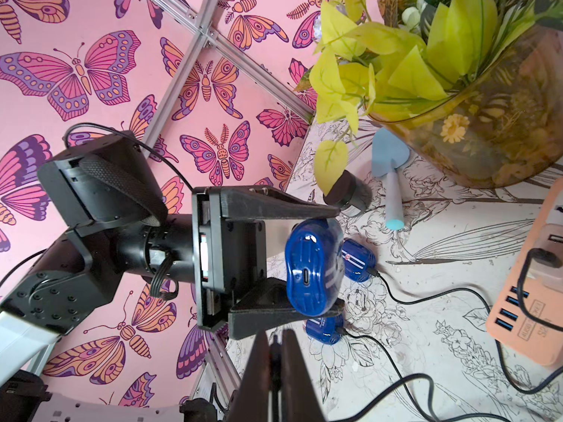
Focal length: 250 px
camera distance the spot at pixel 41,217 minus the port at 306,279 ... 414 mm
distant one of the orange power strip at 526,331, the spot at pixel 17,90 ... The spot at pixel 17,90
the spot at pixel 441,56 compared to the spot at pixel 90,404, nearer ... The spot at pixel 441,56
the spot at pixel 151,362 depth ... 703 mm
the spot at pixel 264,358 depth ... 80 mm
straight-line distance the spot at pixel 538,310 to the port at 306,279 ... 223 mm
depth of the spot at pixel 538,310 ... 227 mm
